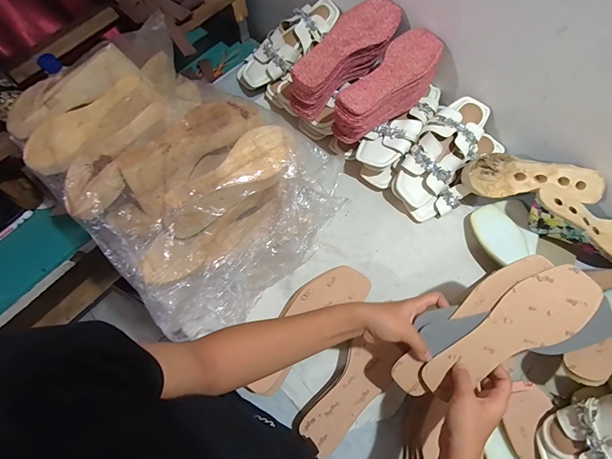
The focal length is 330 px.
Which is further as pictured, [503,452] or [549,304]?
[503,452]

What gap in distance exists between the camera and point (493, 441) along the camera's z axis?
0.471m

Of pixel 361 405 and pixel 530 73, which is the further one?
pixel 530 73

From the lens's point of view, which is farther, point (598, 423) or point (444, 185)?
point (444, 185)

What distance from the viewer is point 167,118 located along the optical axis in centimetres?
48.8

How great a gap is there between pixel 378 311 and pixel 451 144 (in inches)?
15.48

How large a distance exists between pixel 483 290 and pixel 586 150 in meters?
0.370

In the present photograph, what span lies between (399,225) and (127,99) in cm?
50.2

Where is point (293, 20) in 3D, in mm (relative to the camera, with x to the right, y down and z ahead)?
(-28, -472, 764)

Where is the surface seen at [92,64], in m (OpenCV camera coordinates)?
(-0.334, -0.258, 0.540)

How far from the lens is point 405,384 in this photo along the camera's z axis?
416 millimetres

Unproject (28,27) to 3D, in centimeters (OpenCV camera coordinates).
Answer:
(-70.0, -50.8, 87.9)

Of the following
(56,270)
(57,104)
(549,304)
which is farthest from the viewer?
(56,270)

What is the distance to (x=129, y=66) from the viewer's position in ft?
2.000

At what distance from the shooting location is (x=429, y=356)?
0.398 m

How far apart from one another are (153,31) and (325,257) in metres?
0.525

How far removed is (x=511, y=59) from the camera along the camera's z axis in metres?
0.552

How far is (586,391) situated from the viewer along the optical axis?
464 mm

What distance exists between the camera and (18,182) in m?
0.850

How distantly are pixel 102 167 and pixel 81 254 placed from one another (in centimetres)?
49.9

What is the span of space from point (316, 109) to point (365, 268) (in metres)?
0.328

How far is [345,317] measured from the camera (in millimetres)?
393

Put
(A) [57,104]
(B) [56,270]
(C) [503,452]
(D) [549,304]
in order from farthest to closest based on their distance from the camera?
(B) [56,270], (A) [57,104], (C) [503,452], (D) [549,304]
